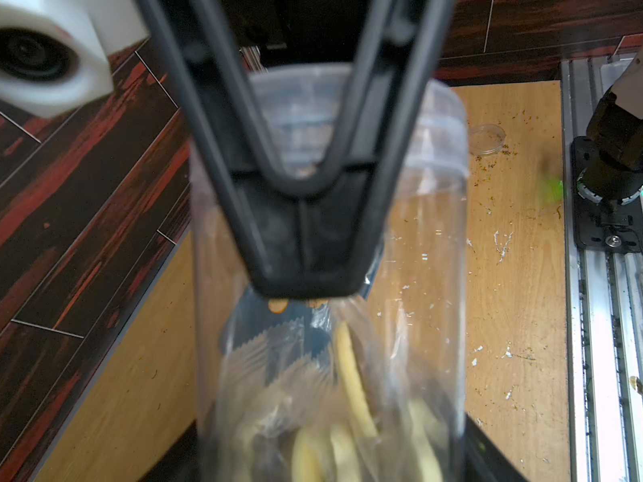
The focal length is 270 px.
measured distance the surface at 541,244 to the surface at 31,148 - 74.6 centimeters
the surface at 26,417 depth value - 43.2 centimeters
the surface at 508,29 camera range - 52.9 centimeters
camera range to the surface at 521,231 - 40.0 centimeters
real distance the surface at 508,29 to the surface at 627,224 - 42.0 centimeters
